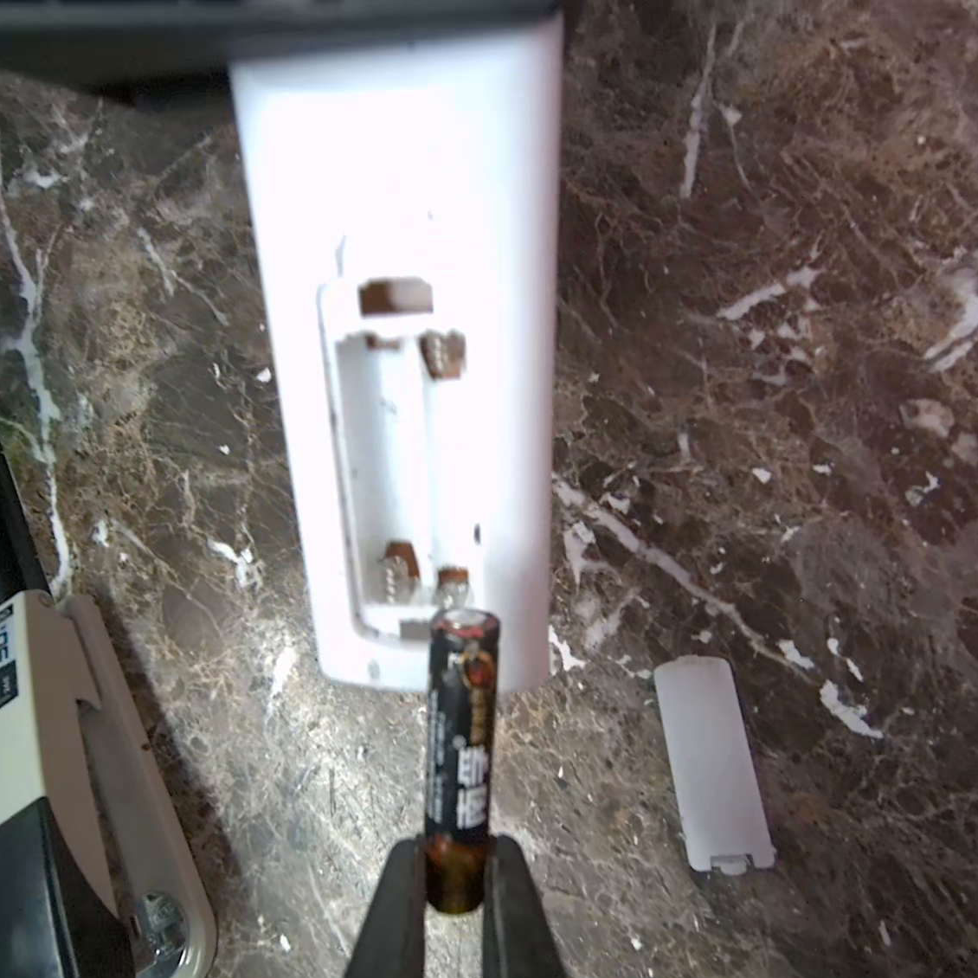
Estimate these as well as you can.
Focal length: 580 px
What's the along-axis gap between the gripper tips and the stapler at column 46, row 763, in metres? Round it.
0.08 metres
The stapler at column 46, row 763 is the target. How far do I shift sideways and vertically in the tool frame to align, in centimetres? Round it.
Left by 13 centimetres, down by 6 centimetres
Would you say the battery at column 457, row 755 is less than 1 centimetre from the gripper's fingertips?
No
